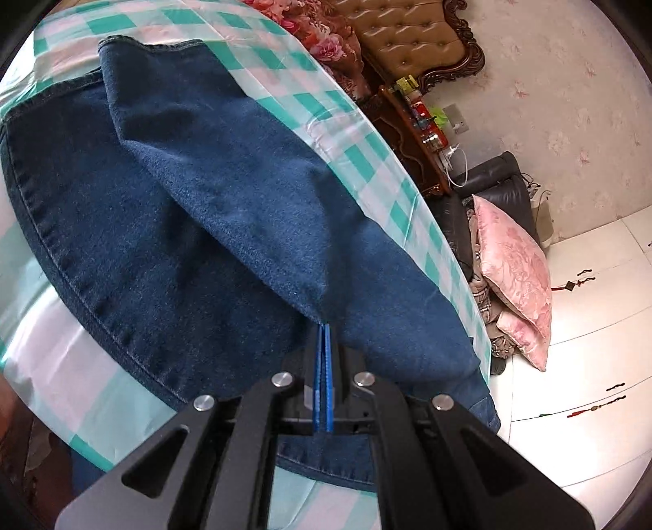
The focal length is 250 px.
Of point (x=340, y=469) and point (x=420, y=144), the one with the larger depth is point (x=420, y=144).
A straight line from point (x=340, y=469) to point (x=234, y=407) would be 151 mm long.
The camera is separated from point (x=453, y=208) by 964 mm.
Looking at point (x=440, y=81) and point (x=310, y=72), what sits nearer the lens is point (x=310, y=72).
